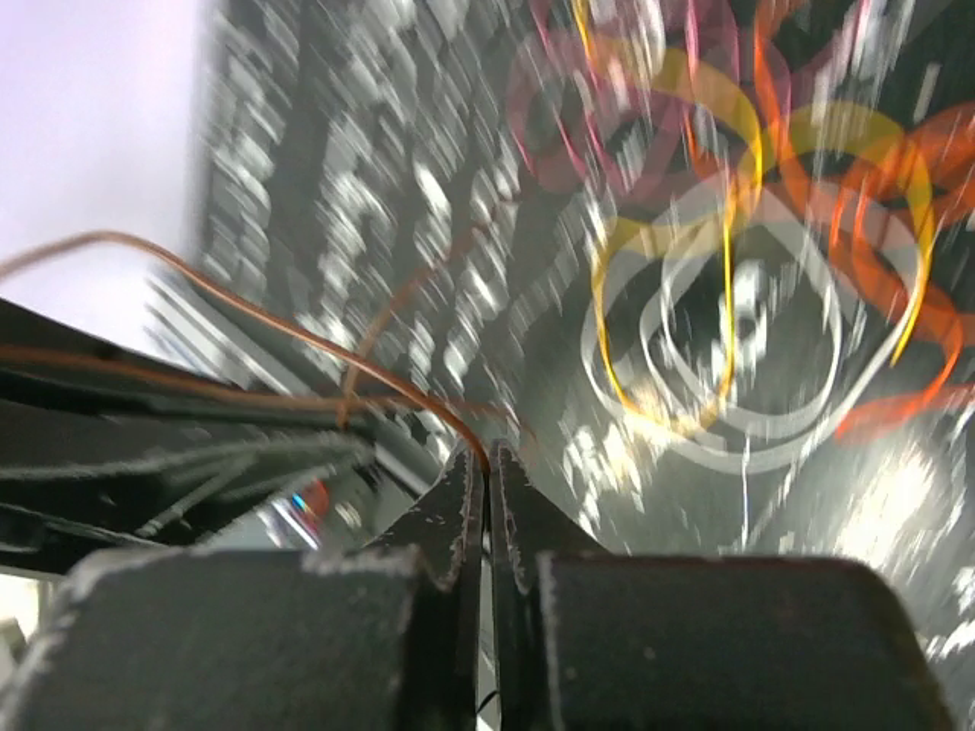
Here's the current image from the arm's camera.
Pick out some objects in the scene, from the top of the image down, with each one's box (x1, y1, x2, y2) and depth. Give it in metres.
- yellow wire: [573, 0, 763, 436], 0.267 m
- pink wire: [507, 0, 839, 206], 0.268 m
- orange wire: [754, 3, 963, 437], 0.256 m
- yellow wire: [788, 101, 935, 366], 0.236 m
- white wire: [580, 203, 922, 475], 0.300 m

